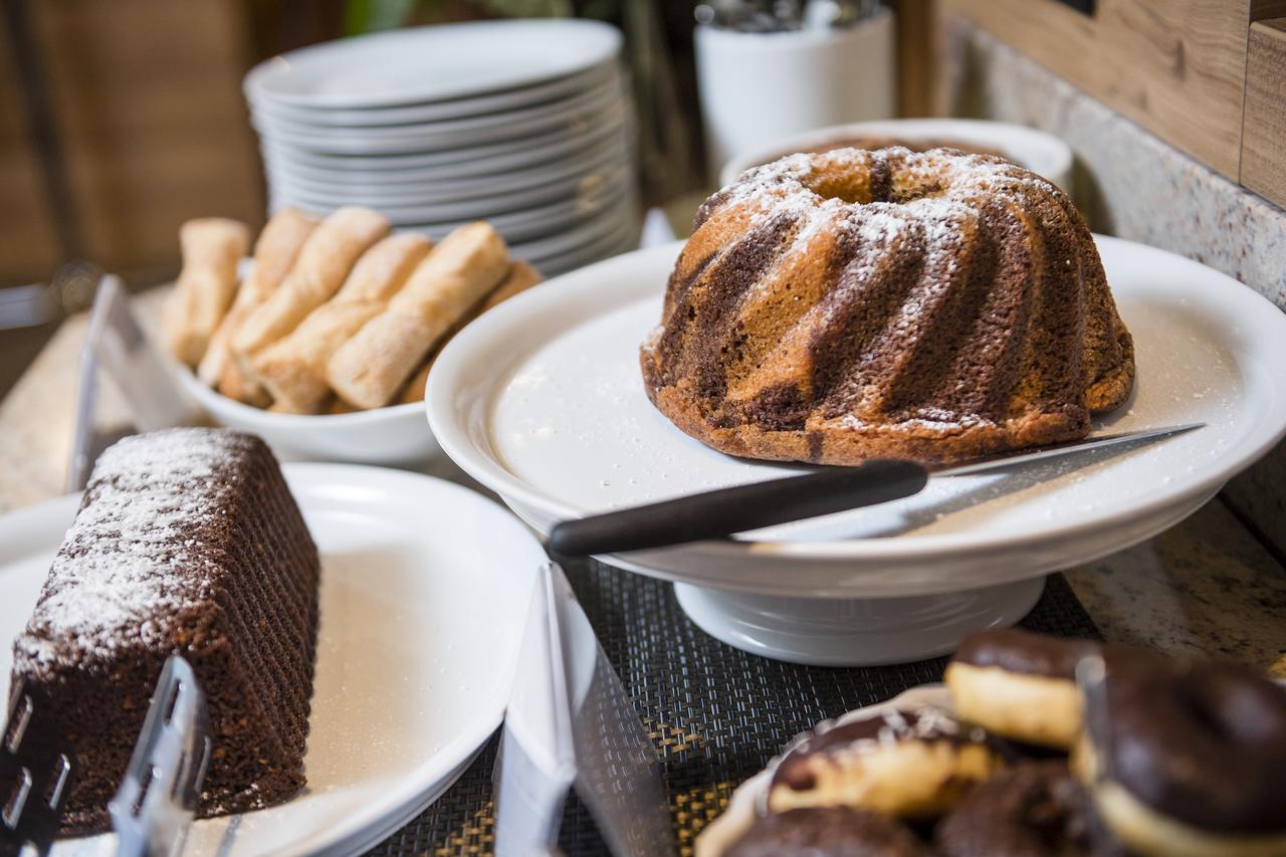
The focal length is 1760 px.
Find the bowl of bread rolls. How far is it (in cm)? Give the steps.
Position in the image: (330, 327)
Edges: (170, 348), (538, 280)
Size in pixels = sqrt((538 - 170)^2 + (348 - 280)^2) = 374 px
True size ≈ 19.8 cm
Distance from the camera = focal length * true size / size in pixels = 1760 * 19.8 / 374 = 93.2 cm
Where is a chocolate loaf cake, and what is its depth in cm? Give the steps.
Position in the image: (188, 599)
Edges: (103, 826), (200, 429)
Size in pixels = sqrt((200 - 103)^2 + (826 - 429)^2) = 409 px
True size ≈ 15.6 cm
Distance from the camera = focal length * true size / size in pixels = 1760 * 15.6 / 409 = 67.1 cm
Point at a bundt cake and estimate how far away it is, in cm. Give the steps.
Position in the image: (887, 312)
Edges: (656, 329), (1115, 305)
Size in pixels = sqrt((1115 - 656)^2 + (329 - 305)^2) = 460 px
True size ≈ 17.5 cm
Distance from the camera = focal length * true size / size in pixels = 1760 * 17.5 / 460 = 67.0 cm
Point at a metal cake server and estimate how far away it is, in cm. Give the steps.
Position in the image: (795, 499)
Edges: (548, 541), (1202, 422)
Size in pixels = sqrt((1202 - 548)^2 + (541 - 422)^2) = 665 px
True size ≈ 22.0 cm
Distance from the camera = focal length * true size / size in pixels = 1760 * 22.0 / 665 = 58.2 cm
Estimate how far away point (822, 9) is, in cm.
116.4
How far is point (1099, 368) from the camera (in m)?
0.679
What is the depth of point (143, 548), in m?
0.687
